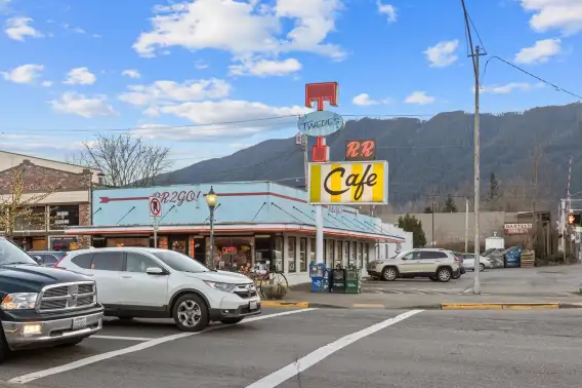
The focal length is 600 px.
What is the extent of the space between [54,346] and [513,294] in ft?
57.3

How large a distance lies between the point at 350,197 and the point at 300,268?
573 centimetres

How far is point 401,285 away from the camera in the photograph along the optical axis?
28896 millimetres

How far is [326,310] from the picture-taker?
16.7m

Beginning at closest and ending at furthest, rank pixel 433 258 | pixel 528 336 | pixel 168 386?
pixel 168 386, pixel 528 336, pixel 433 258

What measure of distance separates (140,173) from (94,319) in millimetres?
56203

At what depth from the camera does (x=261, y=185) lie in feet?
81.9

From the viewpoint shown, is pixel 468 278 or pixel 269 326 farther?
pixel 468 278

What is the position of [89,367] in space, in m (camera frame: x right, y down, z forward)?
(-2.81, 2.43, 8.32)

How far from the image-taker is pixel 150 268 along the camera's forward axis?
11867 mm

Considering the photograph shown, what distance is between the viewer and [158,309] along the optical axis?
1182cm

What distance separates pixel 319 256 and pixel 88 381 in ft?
52.8

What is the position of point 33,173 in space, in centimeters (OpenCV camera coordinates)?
(-1532, -119, 3545)

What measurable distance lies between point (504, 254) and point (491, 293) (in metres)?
38.9

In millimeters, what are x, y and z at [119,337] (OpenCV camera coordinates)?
(-3162, 2634, 10990)

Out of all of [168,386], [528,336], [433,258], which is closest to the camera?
[168,386]

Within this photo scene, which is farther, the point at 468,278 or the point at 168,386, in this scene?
the point at 468,278

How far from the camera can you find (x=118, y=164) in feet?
206

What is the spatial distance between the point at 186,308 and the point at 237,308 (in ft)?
3.27

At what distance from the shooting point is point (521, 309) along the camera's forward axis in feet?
57.5

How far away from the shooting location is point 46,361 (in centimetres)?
862

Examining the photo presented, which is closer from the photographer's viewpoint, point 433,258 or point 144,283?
point 144,283

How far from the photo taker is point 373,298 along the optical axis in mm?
20386
